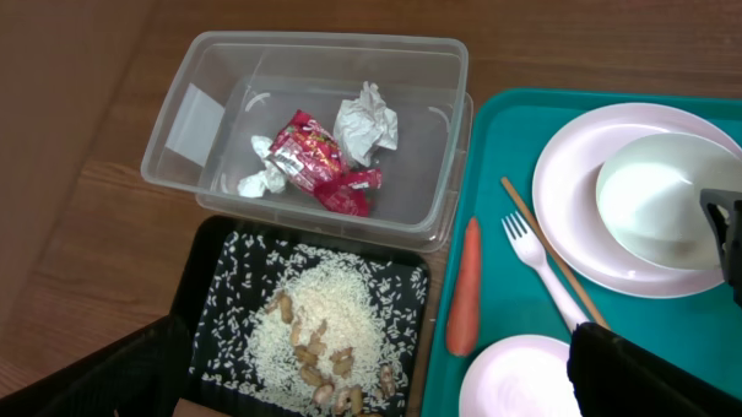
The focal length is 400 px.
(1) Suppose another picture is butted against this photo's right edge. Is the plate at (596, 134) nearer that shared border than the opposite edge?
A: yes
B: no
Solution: A: yes
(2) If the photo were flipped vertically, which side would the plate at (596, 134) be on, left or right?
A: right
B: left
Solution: A: right
